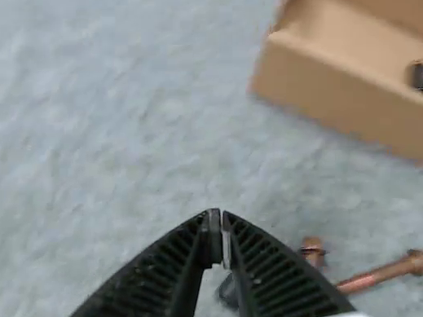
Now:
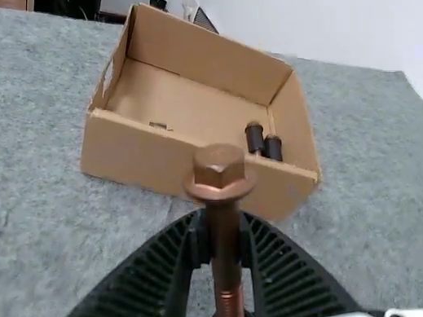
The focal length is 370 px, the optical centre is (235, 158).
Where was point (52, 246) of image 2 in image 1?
[224, 151]
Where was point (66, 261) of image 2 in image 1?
[234, 166]
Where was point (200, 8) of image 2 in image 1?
out of view
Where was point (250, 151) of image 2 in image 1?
[413, 91]
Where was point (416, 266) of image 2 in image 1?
out of view
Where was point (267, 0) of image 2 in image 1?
out of view
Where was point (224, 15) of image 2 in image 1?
out of view
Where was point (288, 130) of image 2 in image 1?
out of view
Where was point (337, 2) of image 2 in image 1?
out of view
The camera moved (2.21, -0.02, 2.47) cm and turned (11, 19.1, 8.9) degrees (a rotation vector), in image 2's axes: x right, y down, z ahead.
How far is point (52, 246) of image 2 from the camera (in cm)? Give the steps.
In image 1: (224, 151)
Lens distortion: small
Without the rotation = (224, 151) rotated by (-11, -19.1, -8.9) degrees = (98, 237)
Parallax in x = 98 − 52 = 46 px
Pixels from centre = 98 − 235 = -137 px
Depth = (focal length × move right − pixels from centre × move ahead) / parallax = (370 × 2.21 − (-137) × 2.47) / 46 = (817.7 − (-338.39)) / 46 = 1156.09 / 46 = 25.1 cm
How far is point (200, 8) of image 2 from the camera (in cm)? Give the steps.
In image 1: out of view, so can't triangulate
Depth by eye ≈ 124.8 cm
